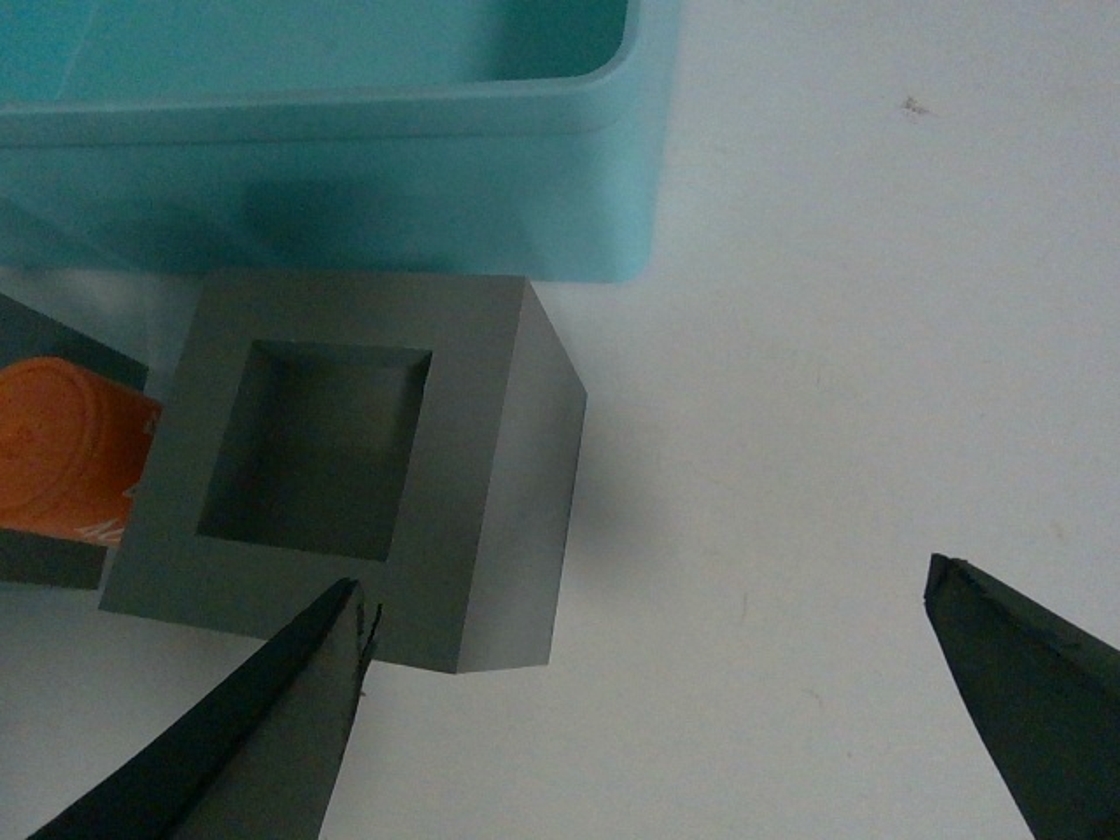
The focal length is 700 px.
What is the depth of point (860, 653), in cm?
20.5
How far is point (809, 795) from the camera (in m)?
0.196
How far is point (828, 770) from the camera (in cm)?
19.7
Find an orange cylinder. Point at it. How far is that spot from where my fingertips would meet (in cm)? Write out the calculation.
Where the fingertips would meet: pixel (615, 585), depth ≈ 10.0 cm
Orange cylinder: pixel (76, 429), depth ≈ 18.9 cm
Ahead = object depth − fingertip depth = 18.9 − 10.0 = 8.9 cm
Right of the fingertips ≈ -14.0 cm
Down from the fingertips ≈ -2.2 cm
Total distance = √(ahead² + right² + down²) = √(8.9² + (-14.0)² + (-2.2)²) = 16.7 cm
